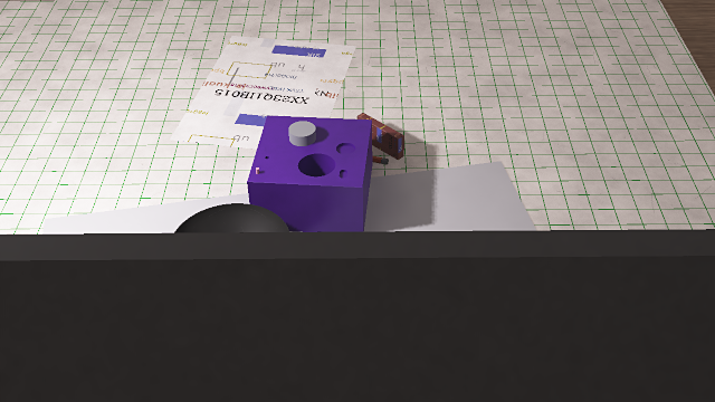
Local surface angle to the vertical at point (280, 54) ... 90°
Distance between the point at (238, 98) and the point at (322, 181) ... 332 mm
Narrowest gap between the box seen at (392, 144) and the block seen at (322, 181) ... 33 mm
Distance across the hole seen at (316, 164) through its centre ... 45 mm
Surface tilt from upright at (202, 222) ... 31°
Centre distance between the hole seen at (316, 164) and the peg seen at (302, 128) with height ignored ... 58 mm
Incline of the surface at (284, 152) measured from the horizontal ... 0°
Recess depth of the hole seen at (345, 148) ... 4 mm
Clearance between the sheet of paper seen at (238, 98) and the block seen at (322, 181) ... 18 mm
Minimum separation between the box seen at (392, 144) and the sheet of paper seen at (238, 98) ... 48 mm
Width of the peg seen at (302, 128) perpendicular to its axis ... 34 mm
